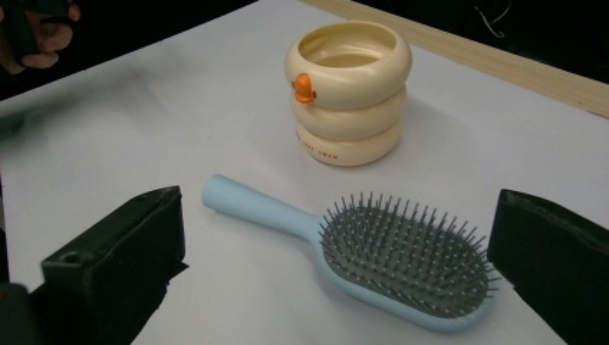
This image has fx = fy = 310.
Q1. How much is the width of the handle located at (229, 197)? Roughly is fine.
A1. 2 cm

Q2. Give me the depth of the handle located at (229, 197).
Options: 16 cm | 42 cm | 26 cm | 10 cm
A2. 26 cm

Q3. Please tell me the depth of the hairbrush as seen from the camera.
Options: 12 cm | 20 cm
A3. 20 cm

